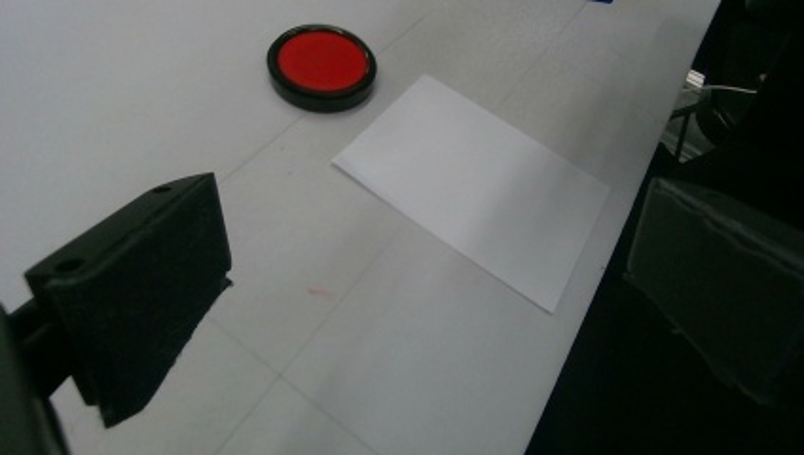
What is the length of the paper at column 475, row 186 at its widest or tallest, whichever is longer (centimeters)? -> 14.9 cm
